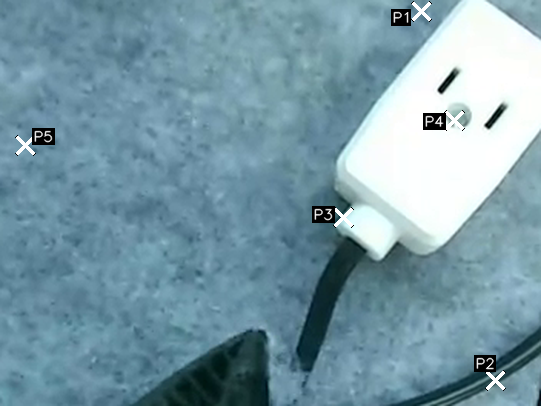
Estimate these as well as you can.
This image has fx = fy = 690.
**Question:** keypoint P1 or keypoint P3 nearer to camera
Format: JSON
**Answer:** {"answer": "keypoint P3"}

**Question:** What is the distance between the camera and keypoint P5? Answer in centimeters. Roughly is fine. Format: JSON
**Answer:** {"answer_cm": 16}

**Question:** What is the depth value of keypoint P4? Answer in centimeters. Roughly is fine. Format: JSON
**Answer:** {"answer_cm": 14}

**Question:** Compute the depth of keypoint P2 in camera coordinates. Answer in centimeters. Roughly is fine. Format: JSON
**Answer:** {"answer_cm": 15}

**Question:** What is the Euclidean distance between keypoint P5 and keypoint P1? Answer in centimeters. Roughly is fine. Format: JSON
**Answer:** {"answer_cm": 10}

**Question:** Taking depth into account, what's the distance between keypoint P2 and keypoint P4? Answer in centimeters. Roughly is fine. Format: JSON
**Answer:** {"answer_cm": 6}

